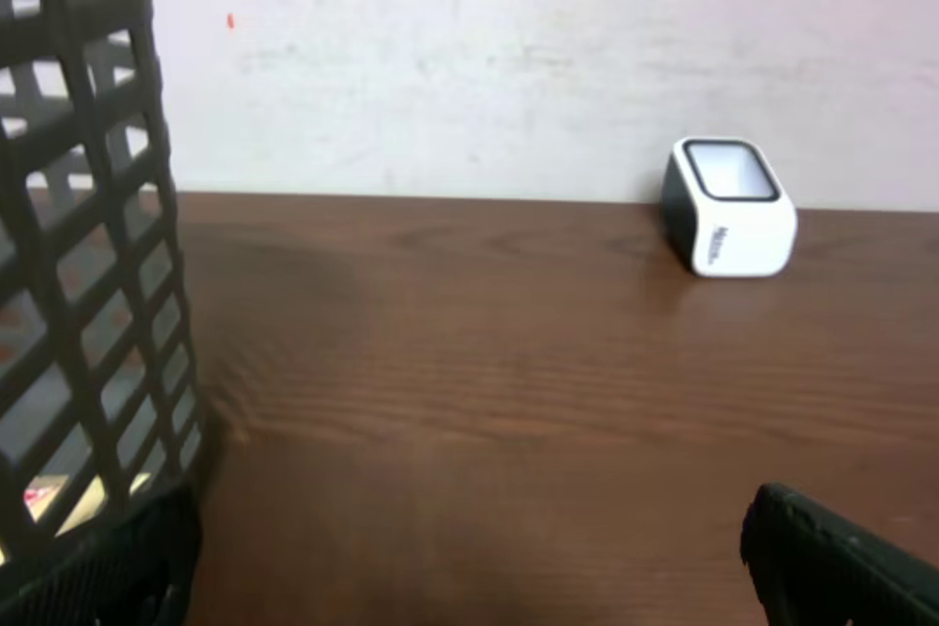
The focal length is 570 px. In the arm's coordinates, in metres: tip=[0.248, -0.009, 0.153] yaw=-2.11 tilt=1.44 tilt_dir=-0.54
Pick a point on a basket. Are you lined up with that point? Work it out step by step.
Basket: pixel (65, 261)
Where the gripper would land if lowered vertically: below the picture
Error right in the picture: about -0.113 m
Error up in the picture: about 0.077 m
Picture right, in the arm's axes = (cos(yaw), sin(yaw)) = (cos(-2.11), sin(-2.11)) = (-0.513, -0.858)
Picture up, in the arm's axes = (-sin(yaw), cos(yaw)) = (0.858, -0.513)
Move = error right * picture right + error up * picture up = -0.113 * (-0.513, -0.858) + 0.077 * (0.858, -0.513) = (0.124, 0.057) m
Target = tip + move = (0.248, -0.009) + (0.124, 0.057) = (0.372, 0.048) m
Distance to move = sqrt(0.124^2 + 0.057^2) = 0.136 m
Lined up (within 0.02 m)? 0.136 >= 0.02, so no
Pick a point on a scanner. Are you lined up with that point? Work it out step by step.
Scanner: pixel (727, 207)
Where the gripper would land if lowered vertically: below the picture
Error right in the picture: about 0.215 m
Error up in the picture: about 0.372 m
Picture right, in the arm's axes = (cos(yaw), sin(yaw)) = (cos(-2.11), sin(-2.11)) = (-0.513, -0.858)
Picture up, in the arm's axes = (-sin(yaw), cos(yaw)) = (0.858, -0.513)
Move = error right * picture right + error up * picture up = 0.215 * (-0.513, -0.858) + 0.372 * (0.858, -0.513) = (0.209, -0.375) m
Target = tip + move = (0.248, -0.009) + (0.209, -0.375) = (0.457, -0.384) m
Distance to move = sqrt(0.209^2 + (-0.375)^2) = 0.429 m
Lined up (within 0.02 m)? 0.429 >= 0.02, so no
